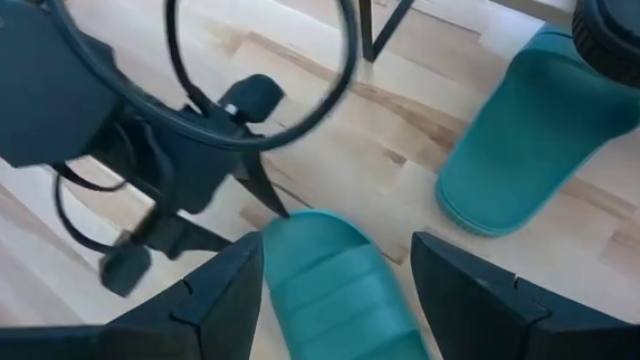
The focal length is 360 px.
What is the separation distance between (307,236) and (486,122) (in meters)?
0.179

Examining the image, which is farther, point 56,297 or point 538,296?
point 56,297

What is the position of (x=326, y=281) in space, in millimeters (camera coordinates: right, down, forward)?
(6, 85, 305)

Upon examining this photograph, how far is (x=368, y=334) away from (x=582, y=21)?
0.793 ft

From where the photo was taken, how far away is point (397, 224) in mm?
329

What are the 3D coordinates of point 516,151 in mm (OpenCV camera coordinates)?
(157, -23, 293)

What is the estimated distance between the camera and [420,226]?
0.324 meters

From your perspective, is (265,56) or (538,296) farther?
(265,56)

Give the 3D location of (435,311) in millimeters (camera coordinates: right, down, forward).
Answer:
(29, 33, 90)

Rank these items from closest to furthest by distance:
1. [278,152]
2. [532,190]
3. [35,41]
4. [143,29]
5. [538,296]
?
[538,296]
[35,41]
[532,190]
[278,152]
[143,29]

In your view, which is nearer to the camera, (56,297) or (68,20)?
(68,20)

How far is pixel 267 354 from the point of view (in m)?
0.323

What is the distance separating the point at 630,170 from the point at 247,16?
0.400m

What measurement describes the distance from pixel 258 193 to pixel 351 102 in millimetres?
135

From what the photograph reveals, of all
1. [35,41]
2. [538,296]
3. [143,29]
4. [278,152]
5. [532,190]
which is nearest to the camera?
[538,296]

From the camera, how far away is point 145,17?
0.447 metres

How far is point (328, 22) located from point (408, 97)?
0.123m

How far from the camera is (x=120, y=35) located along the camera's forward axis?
1.471ft

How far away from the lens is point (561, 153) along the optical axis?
11.31 inches

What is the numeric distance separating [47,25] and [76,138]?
4.6 cm

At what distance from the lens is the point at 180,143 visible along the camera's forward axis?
0.194 metres

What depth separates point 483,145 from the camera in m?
0.300

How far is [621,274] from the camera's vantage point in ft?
0.940
